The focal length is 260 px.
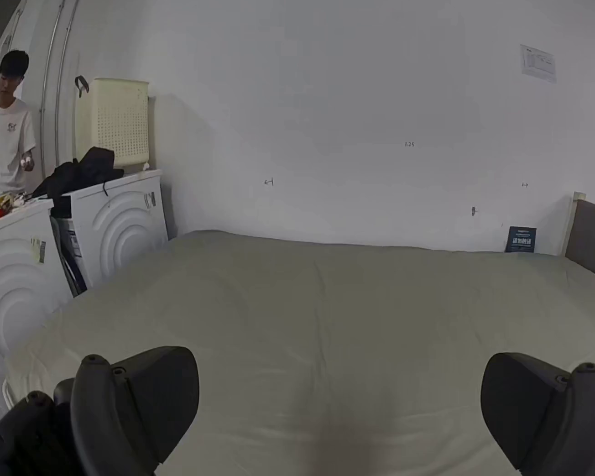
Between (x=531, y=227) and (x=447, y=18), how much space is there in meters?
1.106

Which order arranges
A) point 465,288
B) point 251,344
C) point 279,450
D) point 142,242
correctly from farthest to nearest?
point 142,242, point 465,288, point 251,344, point 279,450

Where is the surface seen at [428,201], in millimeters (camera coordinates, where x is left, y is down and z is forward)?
(-580, -163, 1047)

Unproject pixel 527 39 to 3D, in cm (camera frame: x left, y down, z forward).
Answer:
(-104.4, -97.6, 62.8)

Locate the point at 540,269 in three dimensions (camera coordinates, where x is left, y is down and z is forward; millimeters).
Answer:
(-990, 144, 739)

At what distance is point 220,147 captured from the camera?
4.035ft

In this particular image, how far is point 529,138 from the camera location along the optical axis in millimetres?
804

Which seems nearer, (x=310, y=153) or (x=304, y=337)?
(x=304, y=337)

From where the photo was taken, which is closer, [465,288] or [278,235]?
[465,288]

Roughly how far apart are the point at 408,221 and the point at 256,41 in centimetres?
112.7

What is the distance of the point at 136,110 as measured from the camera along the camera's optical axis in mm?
1114

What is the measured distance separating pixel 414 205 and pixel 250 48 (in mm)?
1088

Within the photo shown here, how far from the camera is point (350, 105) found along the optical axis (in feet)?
3.293

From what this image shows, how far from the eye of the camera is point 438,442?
28.4cm

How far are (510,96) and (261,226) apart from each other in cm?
137.7

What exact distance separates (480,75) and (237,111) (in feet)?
3.764

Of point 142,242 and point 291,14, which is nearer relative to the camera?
point 291,14

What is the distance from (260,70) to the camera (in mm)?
1048

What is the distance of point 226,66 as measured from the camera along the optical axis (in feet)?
3.548

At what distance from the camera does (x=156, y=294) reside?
2.435 feet

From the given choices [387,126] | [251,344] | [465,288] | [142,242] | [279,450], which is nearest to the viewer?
[279,450]

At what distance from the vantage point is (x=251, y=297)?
2.415ft

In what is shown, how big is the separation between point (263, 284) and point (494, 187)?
1.081 m
